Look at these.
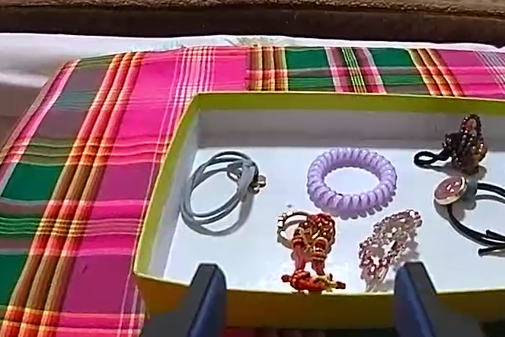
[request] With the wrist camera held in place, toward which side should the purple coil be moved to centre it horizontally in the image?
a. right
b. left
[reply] b
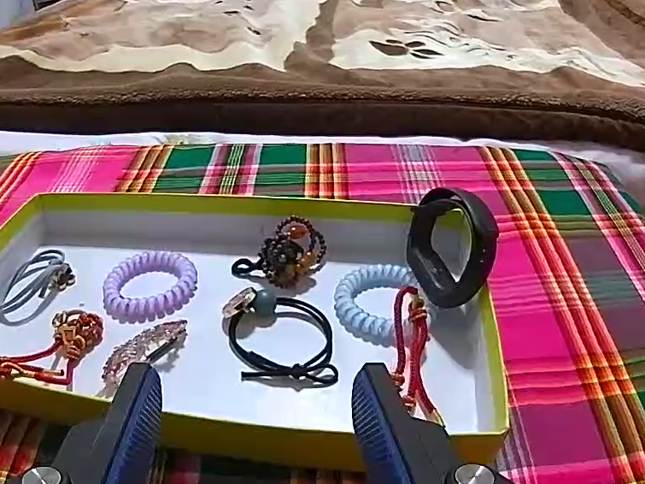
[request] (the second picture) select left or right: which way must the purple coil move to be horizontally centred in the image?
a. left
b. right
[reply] b
